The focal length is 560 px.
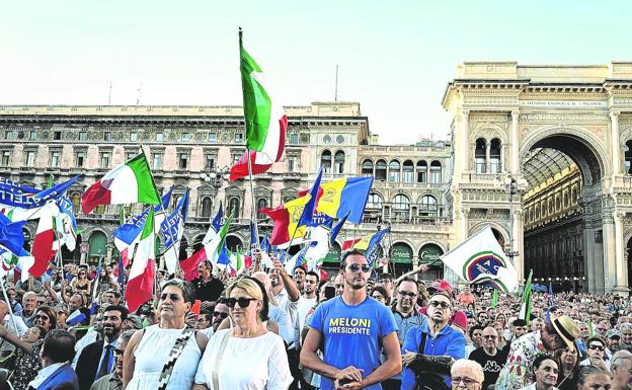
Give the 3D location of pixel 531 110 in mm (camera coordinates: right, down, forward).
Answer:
(17158, -6702, 44688)

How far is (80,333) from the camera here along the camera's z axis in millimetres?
8070

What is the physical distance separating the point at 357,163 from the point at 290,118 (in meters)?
7.17

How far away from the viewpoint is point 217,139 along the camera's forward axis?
2029 inches

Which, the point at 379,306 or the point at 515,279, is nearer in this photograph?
the point at 379,306

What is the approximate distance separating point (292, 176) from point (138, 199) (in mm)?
39893

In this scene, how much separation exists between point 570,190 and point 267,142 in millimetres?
53141

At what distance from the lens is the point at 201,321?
6723 mm

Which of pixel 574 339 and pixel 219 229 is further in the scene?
pixel 219 229

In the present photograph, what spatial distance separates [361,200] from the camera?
14016 mm

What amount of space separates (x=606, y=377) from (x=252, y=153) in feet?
18.7

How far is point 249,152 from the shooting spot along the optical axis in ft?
24.0

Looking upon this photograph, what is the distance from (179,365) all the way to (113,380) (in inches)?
56.7

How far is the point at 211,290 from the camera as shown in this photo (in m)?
9.07

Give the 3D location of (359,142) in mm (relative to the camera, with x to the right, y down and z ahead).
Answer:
(3890, -4760, 50656)

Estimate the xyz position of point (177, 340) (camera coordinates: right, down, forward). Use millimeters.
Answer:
(-1030, 1087, 4176)

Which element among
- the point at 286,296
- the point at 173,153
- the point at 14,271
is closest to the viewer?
the point at 286,296

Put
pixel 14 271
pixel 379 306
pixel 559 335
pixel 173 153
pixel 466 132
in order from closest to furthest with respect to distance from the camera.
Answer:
pixel 379 306 < pixel 559 335 < pixel 14 271 < pixel 466 132 < pixel 173 153

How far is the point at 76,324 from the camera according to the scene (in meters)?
8.76

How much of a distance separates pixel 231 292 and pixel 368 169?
4757 centimetres

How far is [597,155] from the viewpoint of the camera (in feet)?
144

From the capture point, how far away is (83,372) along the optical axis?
18.9 feet

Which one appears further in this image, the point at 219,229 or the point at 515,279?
the point at 219,229
